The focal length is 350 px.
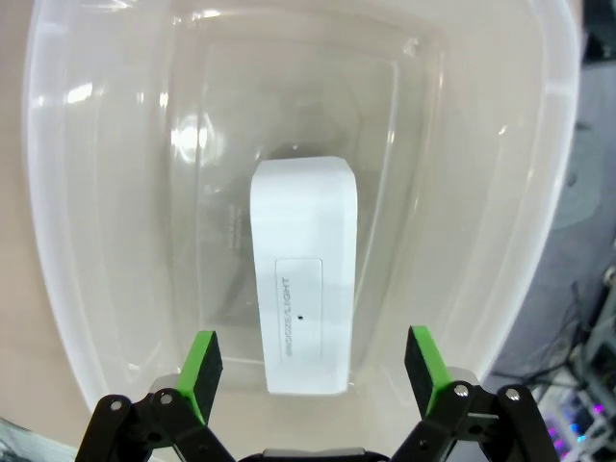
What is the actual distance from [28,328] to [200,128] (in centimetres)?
26.8

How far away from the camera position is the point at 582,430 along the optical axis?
1.471 m

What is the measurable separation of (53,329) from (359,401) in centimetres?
29.0

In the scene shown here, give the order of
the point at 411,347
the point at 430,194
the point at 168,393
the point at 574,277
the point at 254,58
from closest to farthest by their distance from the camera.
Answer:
the point at 168,393 → the point at 411,347 → the point at 254,58 → the point at 430,194 → the point at 574,277

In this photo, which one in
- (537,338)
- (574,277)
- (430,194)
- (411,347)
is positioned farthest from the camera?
(537,338)

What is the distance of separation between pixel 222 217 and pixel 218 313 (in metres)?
0.078

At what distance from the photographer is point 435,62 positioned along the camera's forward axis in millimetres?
188

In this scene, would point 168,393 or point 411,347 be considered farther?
point 411,347

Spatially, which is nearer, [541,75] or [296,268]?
[541,75]

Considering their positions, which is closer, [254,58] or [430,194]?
[254,58]

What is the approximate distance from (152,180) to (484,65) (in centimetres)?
20.9

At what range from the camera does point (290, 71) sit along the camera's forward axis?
0.191m

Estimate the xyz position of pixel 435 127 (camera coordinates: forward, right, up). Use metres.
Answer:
(0.203, 0.080, 0.070)

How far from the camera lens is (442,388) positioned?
0.324 ft

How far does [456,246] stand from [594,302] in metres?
2.106

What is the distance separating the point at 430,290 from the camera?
0.697 ft

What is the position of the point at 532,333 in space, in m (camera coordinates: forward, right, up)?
(1.557, 1.202, -0.507)

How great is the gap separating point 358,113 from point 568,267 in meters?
1.774

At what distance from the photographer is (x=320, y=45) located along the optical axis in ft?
0.608

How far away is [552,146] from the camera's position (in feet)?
0.385

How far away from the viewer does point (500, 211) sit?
14.8 cm

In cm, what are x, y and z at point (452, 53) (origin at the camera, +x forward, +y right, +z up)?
(17.2, 8.4, 10.8)

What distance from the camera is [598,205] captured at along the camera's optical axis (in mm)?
1298
